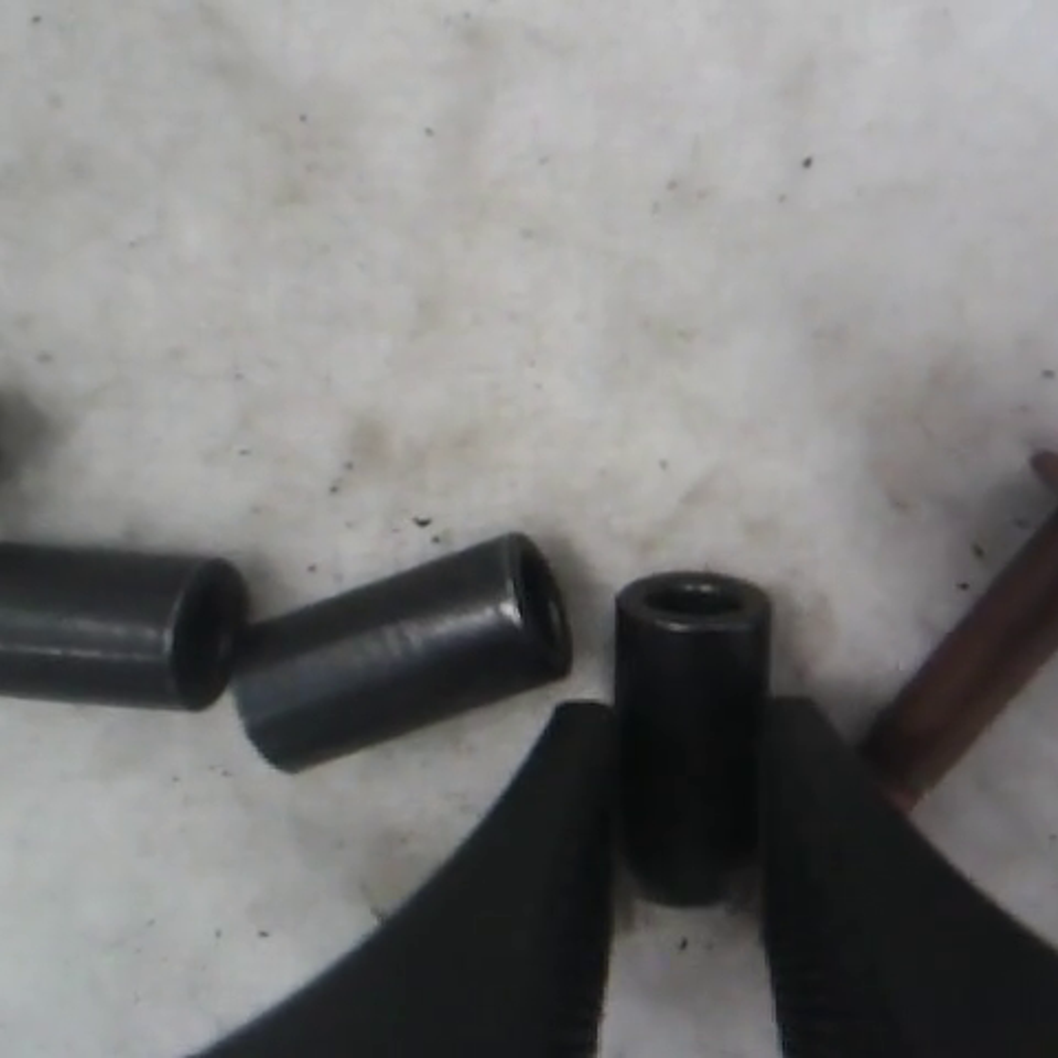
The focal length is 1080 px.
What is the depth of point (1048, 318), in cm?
12.2
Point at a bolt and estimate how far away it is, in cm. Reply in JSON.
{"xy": [1041, 598], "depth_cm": 11.8}
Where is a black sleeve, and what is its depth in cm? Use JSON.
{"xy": [688, 649], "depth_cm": 11.3}
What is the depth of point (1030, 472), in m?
0.12
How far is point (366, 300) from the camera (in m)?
0.12
